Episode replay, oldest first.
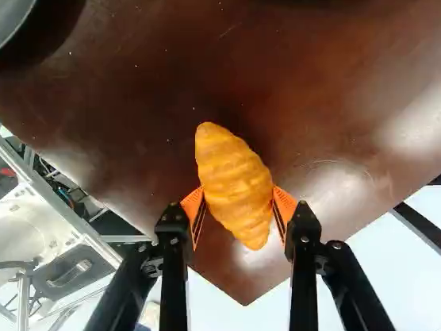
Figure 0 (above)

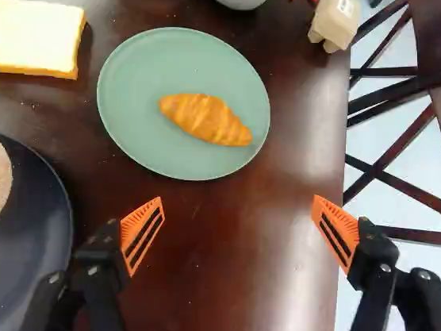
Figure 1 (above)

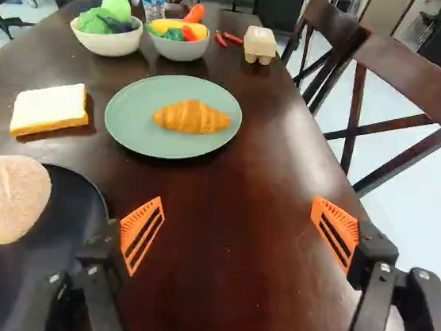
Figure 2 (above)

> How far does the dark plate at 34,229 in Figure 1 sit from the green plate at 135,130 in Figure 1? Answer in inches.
6.1
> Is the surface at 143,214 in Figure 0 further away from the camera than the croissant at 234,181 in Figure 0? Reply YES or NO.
YES
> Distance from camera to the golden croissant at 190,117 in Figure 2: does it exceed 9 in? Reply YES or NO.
YES
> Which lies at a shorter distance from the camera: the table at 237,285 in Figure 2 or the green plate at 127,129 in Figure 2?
table
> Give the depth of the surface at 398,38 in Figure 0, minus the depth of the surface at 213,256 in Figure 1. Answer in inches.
-4.5
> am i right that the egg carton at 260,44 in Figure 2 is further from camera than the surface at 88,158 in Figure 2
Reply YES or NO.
YES
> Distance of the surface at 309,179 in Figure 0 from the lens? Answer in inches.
7.8
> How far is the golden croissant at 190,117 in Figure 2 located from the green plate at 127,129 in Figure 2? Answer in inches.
4.5
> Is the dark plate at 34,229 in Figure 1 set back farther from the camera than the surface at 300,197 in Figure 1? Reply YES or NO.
NO
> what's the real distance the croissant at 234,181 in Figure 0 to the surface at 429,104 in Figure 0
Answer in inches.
8.1
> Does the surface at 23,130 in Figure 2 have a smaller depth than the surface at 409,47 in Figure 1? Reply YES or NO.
YES
